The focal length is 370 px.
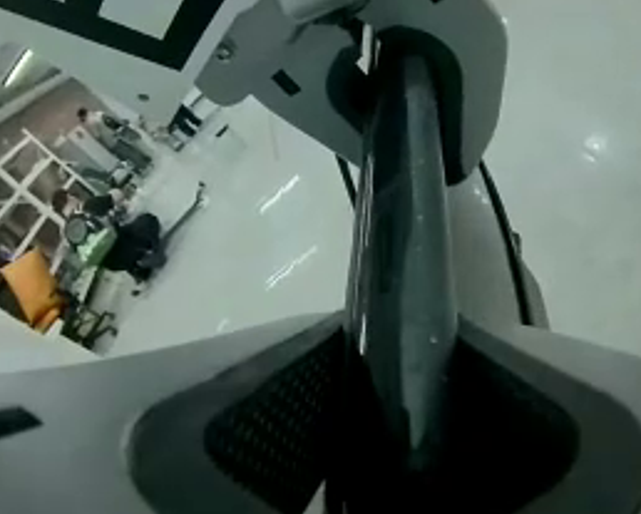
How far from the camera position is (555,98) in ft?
4.012

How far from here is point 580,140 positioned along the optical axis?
107.2cm

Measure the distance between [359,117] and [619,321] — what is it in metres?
1.002

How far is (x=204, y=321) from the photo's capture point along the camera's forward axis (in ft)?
7.560

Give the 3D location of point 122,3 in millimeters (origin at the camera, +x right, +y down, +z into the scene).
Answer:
(-55, -61, 80)

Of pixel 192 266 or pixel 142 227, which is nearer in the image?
pixel 192 266

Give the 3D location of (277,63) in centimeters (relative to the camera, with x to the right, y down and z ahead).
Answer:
(-1.8, -6.8, 12.5)

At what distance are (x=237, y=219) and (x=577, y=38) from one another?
240.8 cm

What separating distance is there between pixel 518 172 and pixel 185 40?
1.384 m

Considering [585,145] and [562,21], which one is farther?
[562,21]

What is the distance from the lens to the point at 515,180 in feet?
4.004

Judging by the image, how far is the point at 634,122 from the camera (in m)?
0.924

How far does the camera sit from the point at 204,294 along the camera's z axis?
248.7 centimetres

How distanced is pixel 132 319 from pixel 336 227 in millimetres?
2187

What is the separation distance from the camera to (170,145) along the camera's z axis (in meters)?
6.091

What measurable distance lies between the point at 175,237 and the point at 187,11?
12.071ft

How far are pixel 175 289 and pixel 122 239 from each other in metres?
0.695

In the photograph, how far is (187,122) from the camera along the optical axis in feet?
18.870

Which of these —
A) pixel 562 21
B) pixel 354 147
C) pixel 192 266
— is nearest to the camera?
pixel 354 147

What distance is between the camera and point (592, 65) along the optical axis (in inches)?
44.52

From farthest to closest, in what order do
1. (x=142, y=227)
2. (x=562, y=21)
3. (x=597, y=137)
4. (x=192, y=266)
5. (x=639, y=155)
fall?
(x=142, y=227) > (x=192, y=266) > (x=562, y=21) > (x=597, y=137) > (x=639, y=155)

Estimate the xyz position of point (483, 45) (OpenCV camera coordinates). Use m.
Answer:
(0.056, -0.072, 0.108)

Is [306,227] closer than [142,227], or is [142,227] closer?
[306,227]
